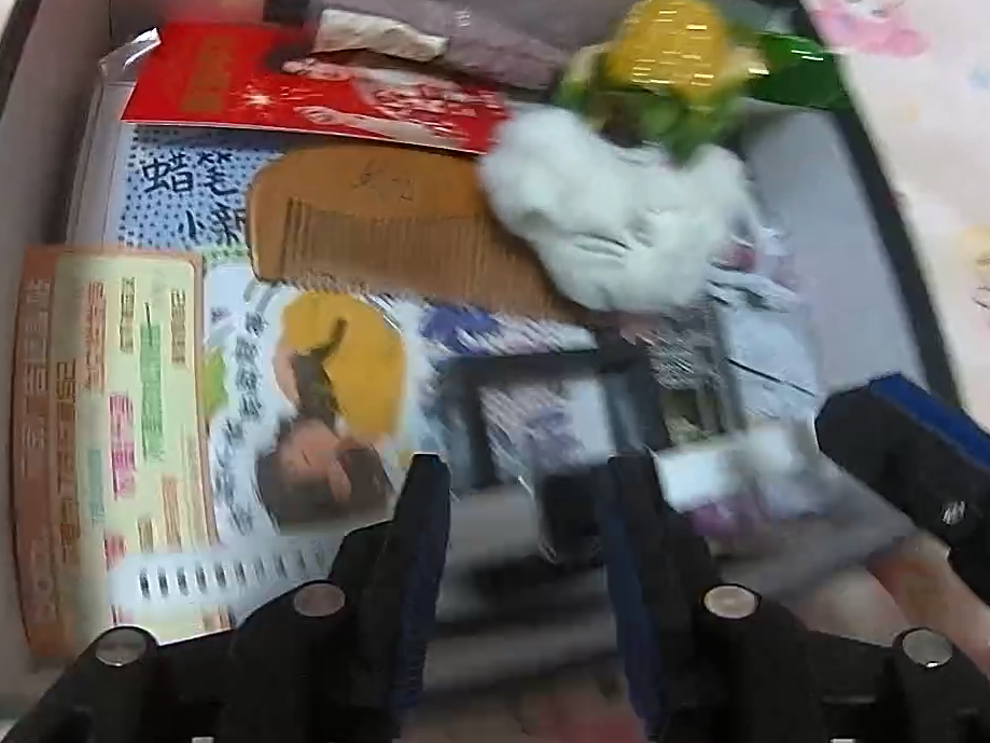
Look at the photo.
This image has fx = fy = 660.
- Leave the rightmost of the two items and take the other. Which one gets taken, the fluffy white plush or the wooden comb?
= the wooden comb
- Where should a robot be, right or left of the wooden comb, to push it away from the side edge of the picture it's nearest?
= left
